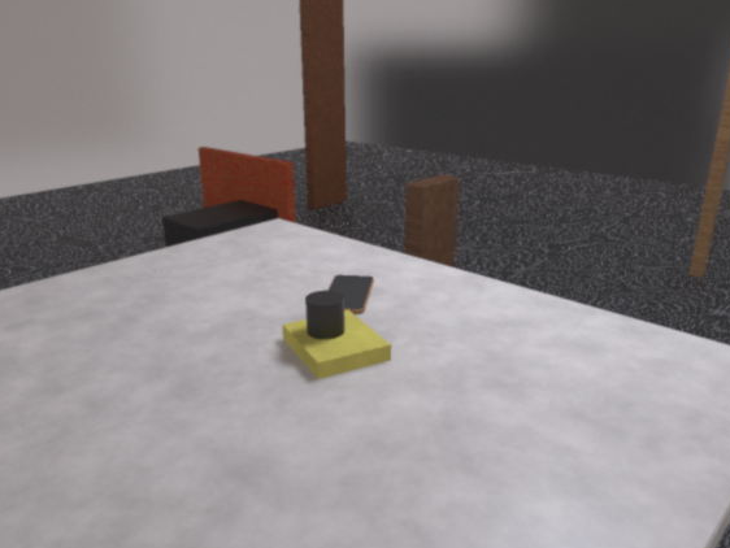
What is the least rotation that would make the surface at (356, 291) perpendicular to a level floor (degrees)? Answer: 90
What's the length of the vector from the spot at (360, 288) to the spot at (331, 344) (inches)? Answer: 8.9
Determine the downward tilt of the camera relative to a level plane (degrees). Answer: 21
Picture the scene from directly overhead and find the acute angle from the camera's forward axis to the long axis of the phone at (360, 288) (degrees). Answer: 7
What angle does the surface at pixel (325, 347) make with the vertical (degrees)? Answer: 90
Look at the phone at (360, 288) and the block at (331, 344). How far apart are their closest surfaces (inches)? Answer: 1.4
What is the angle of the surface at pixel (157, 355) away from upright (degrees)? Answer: 90
